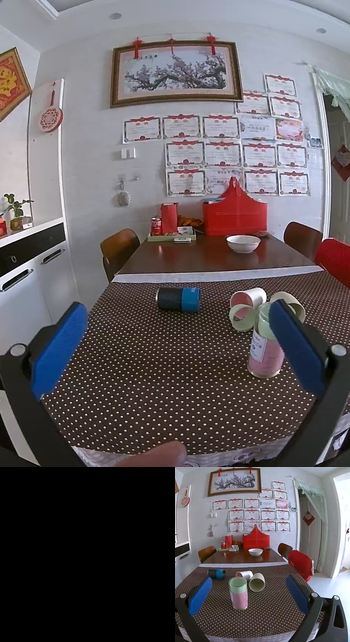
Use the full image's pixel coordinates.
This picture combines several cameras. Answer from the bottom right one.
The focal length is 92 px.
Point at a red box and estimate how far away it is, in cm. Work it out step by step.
Position in the image: (256, 540)
Endpoints: (242, 537), (269, 536)
Size in the image = √((269 − 242)² + (537 − 536)²) = 27 px
Real size ≈ 43.0 cm
Distance from the camera = focal length × real size / size in the image = 92 × 43.0 / 27 = 146.5 cm
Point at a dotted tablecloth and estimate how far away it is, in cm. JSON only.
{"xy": [270, 608], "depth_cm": 33.1}
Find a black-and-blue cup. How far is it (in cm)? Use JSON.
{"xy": [217, 574], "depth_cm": 55.5}
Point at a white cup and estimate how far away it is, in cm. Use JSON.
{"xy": [244, 575], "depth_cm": 53.1}
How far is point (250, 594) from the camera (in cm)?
43.7
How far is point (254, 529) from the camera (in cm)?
139.7
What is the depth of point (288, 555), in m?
1.047
